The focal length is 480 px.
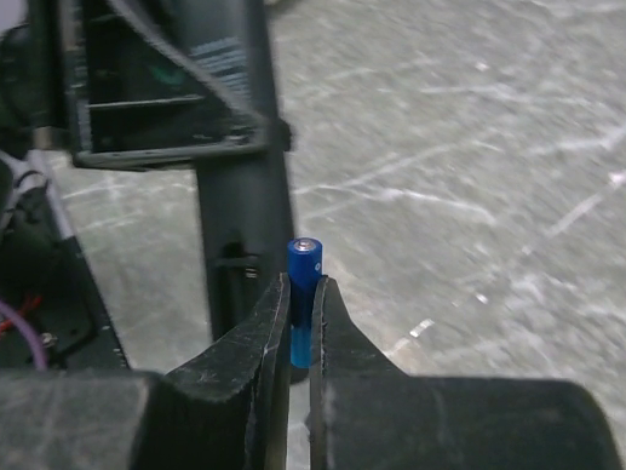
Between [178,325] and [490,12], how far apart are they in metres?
0.47

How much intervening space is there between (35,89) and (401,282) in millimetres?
276

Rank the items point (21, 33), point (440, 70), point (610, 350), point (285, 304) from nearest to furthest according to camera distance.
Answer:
point (285, 304), point (21, 33), point (610, 350), point (440, 70)

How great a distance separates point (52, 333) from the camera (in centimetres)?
40.6

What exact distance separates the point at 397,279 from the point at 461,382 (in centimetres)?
35.3

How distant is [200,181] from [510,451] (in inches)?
7.98

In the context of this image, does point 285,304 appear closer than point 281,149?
Yes

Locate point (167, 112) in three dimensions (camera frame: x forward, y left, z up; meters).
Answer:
(0.210, 0.064, 0.054)

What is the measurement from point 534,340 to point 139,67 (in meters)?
0.31

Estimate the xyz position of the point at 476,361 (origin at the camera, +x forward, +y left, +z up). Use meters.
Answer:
(0.337, -0.116, -0.090)

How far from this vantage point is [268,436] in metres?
0.07

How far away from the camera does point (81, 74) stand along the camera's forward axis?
0.21m

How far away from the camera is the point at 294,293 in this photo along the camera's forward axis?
0.14 meters

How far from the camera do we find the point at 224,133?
0.662 feet

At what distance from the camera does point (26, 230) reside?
0.41 metres

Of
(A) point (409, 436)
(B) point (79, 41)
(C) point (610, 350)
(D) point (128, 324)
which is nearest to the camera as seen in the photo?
(A) point (409, 436)

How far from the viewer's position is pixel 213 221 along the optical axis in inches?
8.46

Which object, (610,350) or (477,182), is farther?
(477,182)

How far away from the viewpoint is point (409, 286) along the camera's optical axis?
376mm

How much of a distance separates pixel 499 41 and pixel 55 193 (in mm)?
497

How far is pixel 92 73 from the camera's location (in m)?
0.21

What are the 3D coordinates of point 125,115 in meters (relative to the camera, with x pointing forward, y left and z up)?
(0.214, 0.084, 0.053)
